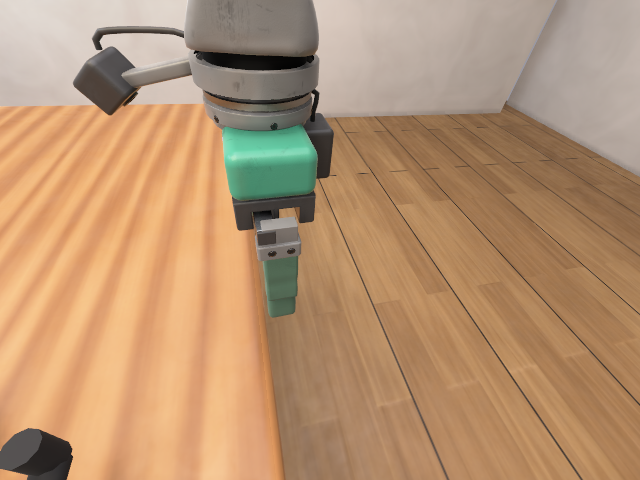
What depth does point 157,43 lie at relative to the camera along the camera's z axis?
6.493ft

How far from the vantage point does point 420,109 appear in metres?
2.792

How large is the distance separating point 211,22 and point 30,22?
2682mm

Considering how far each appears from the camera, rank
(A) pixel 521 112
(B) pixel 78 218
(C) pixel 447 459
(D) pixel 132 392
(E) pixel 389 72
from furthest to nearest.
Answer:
(A) pixel 521 112, (E) pixel 389 72, (C) pixel 447 459, (B) pixel 78 218, (D) pixel 132 392

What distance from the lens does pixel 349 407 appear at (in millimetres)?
938

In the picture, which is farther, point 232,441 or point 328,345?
point 328,345

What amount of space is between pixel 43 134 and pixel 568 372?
66.78 inches

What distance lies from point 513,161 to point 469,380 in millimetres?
1934

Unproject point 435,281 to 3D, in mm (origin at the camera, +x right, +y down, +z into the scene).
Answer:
(535, 192, 1341)

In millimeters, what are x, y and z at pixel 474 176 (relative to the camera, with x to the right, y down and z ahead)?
(1097, -451, 2056)

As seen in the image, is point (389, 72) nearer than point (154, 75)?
No

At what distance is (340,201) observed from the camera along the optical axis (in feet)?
5.681

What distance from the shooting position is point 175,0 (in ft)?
6.078

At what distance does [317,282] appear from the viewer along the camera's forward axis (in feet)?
4.228

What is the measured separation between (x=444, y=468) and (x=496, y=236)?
119.4 centimetres

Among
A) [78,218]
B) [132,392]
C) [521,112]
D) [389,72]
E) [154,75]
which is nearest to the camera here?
[154,75]

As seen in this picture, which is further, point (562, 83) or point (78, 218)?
point (562, 83)

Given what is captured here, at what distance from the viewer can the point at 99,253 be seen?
36.2cm

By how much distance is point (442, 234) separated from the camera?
5.191 feet

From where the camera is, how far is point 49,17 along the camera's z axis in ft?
5.811

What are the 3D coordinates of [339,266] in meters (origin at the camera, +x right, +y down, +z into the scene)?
(0.092, 0.125, 1.365)

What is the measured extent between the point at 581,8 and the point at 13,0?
162.65 inches

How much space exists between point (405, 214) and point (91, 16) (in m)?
2.301
